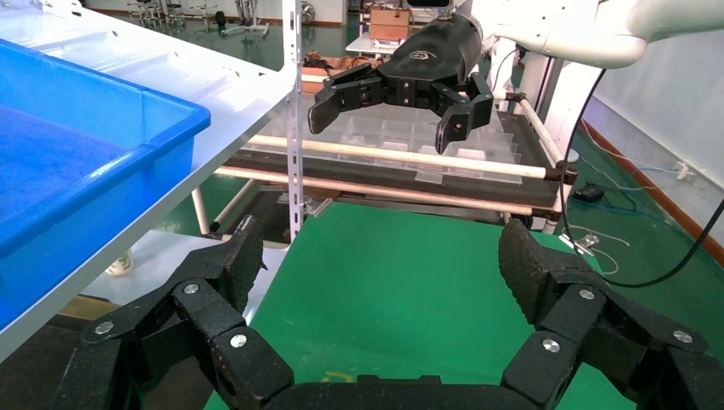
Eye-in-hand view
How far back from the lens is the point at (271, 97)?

569 mm

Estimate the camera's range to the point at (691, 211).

2177 mm

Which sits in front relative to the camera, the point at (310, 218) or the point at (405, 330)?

the point at (405, 330)

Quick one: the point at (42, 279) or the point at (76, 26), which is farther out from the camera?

the point at (76, 26)

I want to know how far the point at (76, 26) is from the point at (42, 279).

645 mm

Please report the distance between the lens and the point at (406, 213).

819 mm

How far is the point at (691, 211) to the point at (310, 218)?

2483 mm

